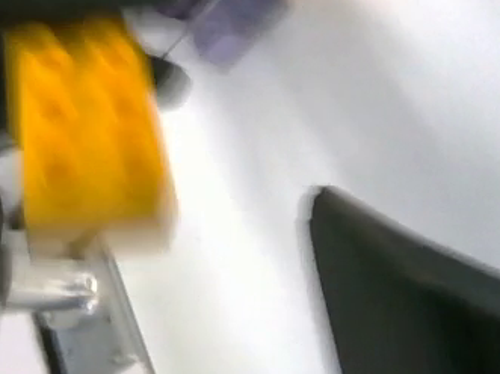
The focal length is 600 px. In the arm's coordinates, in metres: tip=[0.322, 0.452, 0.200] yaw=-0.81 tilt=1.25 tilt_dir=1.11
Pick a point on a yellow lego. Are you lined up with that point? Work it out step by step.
Yellow lego: pixel (82, 109)
Where the gripper would land if lowered vertically: (156, 199)
Offset right in the image ≈ 0.003 m
Offset up in the image ≈ 0.018 m
Image right, in the arm's axes = (cos(yaw), sin(yaw)) = (cos(-0.81), sin(-0.81)) = (0.689, -0.724)
Image up, in the arm's axes = (-sin(yaw), cos(yaw)) = (0.724, 0.689)
Move = offset right × image right + offset up × image up = 0.003 × (0.689, -0.724) + 0.018 × (0.724, 0.689) = (0.015, 0.010) m
Goal = tip + move = (0.322, 0.452) + (0.015, 0.010) = (0.337, 0.462) m
Length of the move = √(0.015² + 0.010²) = 0.018 m
Lined up (within 0.02 m)? 0.018 < 0.02, so yes
